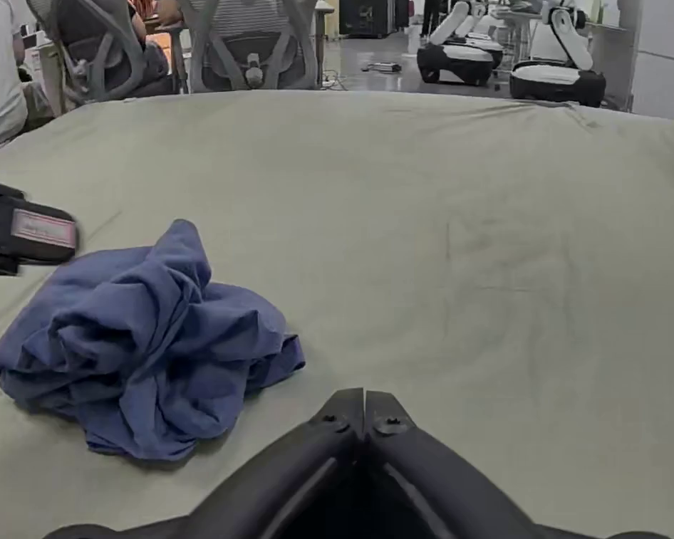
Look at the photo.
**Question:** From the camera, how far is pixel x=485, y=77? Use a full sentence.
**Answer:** From the lens, pixel x=485, y=77 is about 3171 mm away.

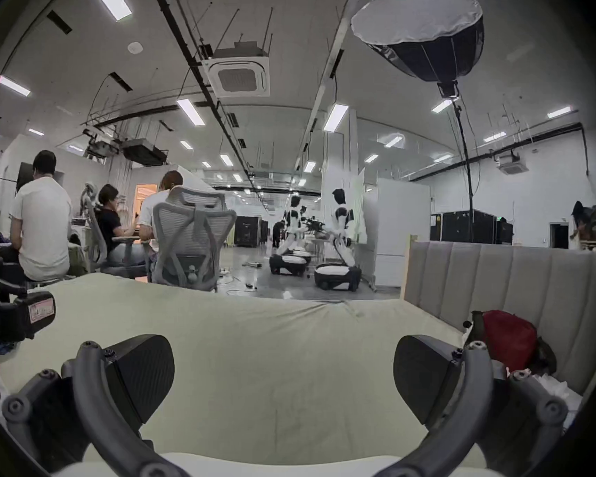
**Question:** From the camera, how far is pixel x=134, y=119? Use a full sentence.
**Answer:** From the lens, pixel x=134, y=119 is about 4560 mm away.

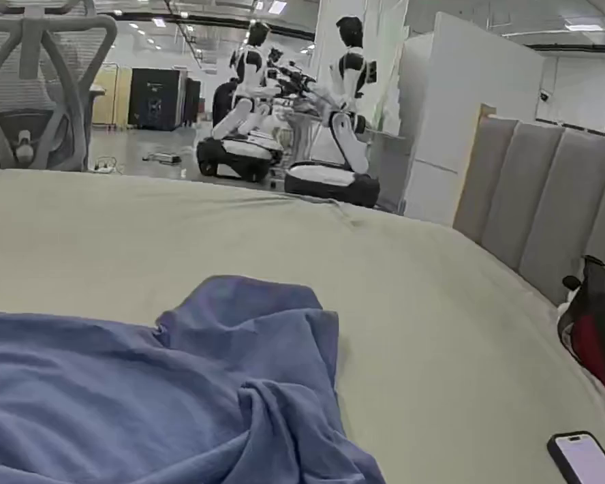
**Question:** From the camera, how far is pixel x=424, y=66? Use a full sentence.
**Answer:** From the lens, pixel x=424, y=66 is about 2920 mm away.

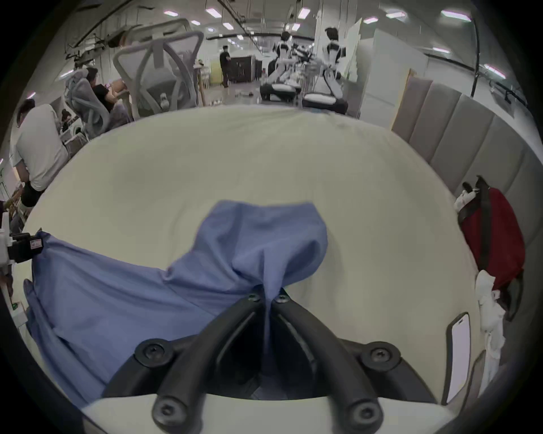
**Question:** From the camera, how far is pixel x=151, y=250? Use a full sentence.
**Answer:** From the lens, pixel x=151, y=250 is about 159 mm away.

